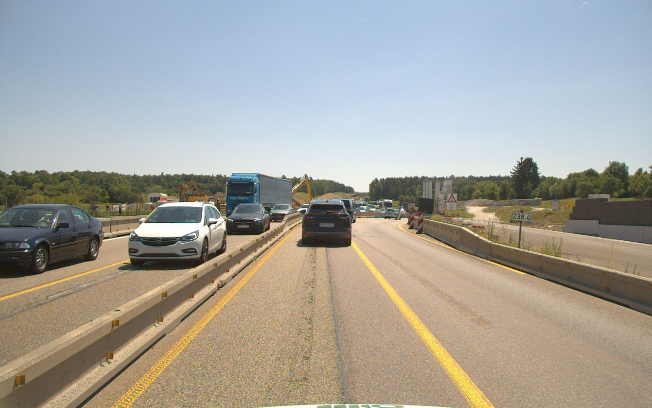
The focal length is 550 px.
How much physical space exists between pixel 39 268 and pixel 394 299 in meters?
7.79

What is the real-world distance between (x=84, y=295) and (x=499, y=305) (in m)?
6.61

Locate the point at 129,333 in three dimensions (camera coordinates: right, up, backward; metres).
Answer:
(-1.85, -1.15, -5.01)

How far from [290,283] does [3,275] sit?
603 cm

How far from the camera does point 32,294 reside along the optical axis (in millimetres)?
9101

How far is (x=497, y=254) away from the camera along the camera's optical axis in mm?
15799

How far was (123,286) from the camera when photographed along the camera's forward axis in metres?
9.87

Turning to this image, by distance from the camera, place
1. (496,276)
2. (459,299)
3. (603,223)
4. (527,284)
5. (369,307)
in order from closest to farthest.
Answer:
(369,307)
(459,299)
(527,284)
(496,276)
(603,223)

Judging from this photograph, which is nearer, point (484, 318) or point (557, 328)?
point (557, 328)

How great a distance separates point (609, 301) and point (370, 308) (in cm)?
439

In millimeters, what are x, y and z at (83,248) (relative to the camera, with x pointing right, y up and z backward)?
(-6152, -1125, -13610)

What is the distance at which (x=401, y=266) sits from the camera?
44.8 feet

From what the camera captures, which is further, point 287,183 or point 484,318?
point 287,183

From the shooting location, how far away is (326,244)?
1969 cm

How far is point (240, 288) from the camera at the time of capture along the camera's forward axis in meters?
9.76

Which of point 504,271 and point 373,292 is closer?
point 373,292

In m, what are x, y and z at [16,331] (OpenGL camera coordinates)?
(-3.74, -1.48, -6.52)

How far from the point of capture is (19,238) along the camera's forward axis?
11387 millimetres

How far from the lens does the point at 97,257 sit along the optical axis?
47.6 feet

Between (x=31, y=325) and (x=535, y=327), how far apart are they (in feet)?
20.7

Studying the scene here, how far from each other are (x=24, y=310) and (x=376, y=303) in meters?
5.07

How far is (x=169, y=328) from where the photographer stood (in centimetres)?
623

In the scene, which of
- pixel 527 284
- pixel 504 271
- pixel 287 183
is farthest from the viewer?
pixel 287 183
